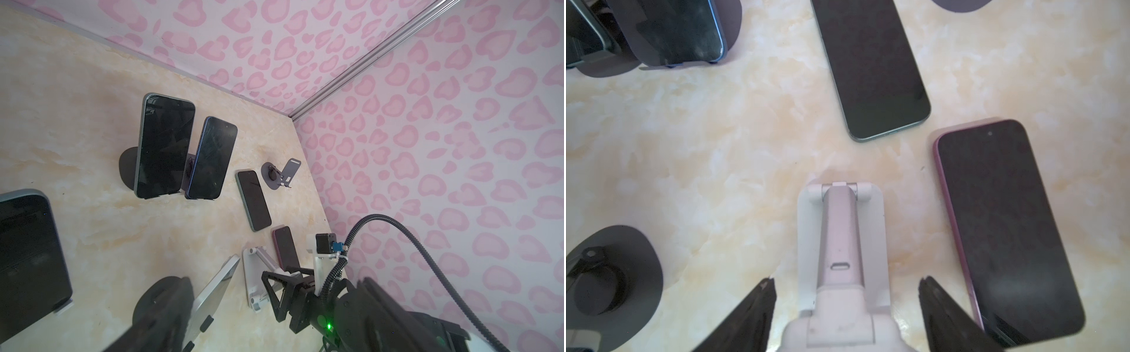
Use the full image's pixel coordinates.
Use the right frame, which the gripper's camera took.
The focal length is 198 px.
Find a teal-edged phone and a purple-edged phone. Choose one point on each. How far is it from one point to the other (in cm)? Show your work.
Teal-edged phone: pixel (874, 67), depth: about 16.9 cm
Purple-edged phone: pixel (1008, 228), depth: about 14.3 cm
Offset in the image plane: about 15.4 cm
Depth offset = 16.9 - 14.3 = 2.6 cm
Distance = sqrt(offset in the image plane^2 + depth offset^2) = sqrt(15.4^2 + 2.6^2) = 15.6 cm
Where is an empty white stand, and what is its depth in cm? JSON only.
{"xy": [841, 238], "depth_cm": 10.1}
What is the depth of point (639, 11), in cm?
14.2
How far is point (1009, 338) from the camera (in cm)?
13.4
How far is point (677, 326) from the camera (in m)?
0.15
